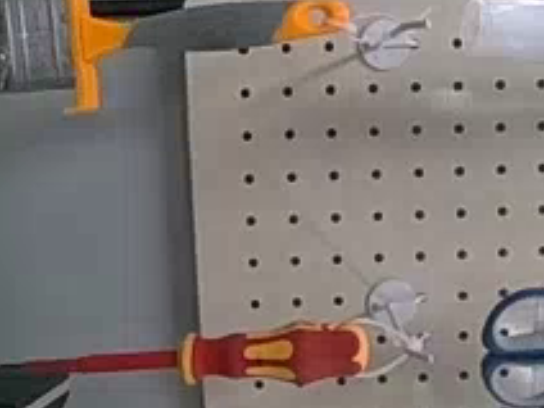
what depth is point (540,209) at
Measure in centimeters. Roughly 37.2 cm.
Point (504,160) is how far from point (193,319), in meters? Just about 0.254 m.
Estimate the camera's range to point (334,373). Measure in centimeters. I'd say 29.6 cm.
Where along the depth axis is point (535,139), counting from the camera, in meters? The camera is 0.365 m from point (535,139).
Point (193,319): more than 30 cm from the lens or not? yes
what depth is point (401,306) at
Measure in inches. Approximately 15.0 in.
